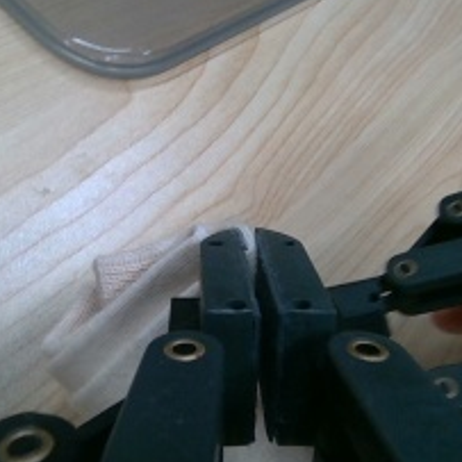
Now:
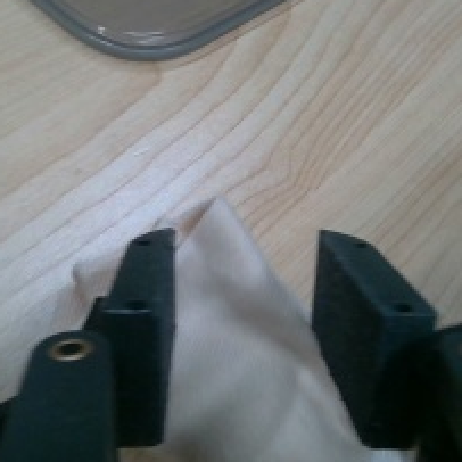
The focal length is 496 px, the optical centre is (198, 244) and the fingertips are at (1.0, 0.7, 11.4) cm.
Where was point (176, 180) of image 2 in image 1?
[144, 205]
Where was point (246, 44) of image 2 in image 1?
[216, 67]
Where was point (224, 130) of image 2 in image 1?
[192, 156]
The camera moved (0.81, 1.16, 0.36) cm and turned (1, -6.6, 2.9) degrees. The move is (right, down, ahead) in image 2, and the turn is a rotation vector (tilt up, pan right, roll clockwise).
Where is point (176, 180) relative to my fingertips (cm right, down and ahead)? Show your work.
Match in image 1: (144, 205)
Lens distortion: small
With the camera's turn undone = (144, 205) rotated by (-1, 6.6, -2.9) degrees = (200, 215)
Shift in y = 215 − 180 = 35 px
Pixels from centre = 215 − 244 = -29 px
Depth = (focal length × move down − pixels from centre × move ahead) / shift = (496 × 1.16 − (-29) × 0.36) / 35 = (575.36 − (-10.44)) / 35 = 585.8 / 35 = 16.7 cm
Right of the camera = (x − centre x) × depth / focal length = (176 − 198) × 16.7 / 496 = -0.7 cm
Down from the camera = (y − centre y) × depth / focal length = (180 − 244) × 16.7 / 496 = -2.2 cm
From the fingertips = (right, down, depth) − fingertips = (-0.7, -2.2, 16.7) − (1.0, 0.7, 11.4) = (-1.7, -2.9, 5.3) cm
Would closing now pinch that exact spot? no
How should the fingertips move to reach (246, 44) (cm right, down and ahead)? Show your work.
Match in image 1: (216, 67)
Lens distortion: small
With the camera's turn undone = (216, 67) rotated by (-1, 6.6, -2.9) degrees = (265, 73)
Shift in y = 73 − 44 = 29 px
Pixels from centre = 73 − 244 = -171 px
Depth = (focal length × move down − pixels from centre × move ahead) / shift = (496 × 1.16 − (-171) × 0.36) / 29 = (575.36 − (-61.56)) / 29 = 636.92 / 29 = 22.0 cm
Right of the camera = (x − centre x) × depth / focal length = (246 − 198) × 22.0 / 496 = 2.1 cm
Down from the camera = (y − centre y) × depth / focal length = (44 − 244) × 22.0 / 496 = -8.9 cm
From the fingertips = (right, down, depth) − fingertips = (2.1, -8.9, 22.0) − (1.0, 0.7, 11.4) = (1.1, -9.6, 10.6) cm
Would closing now pinch that exact spot? no
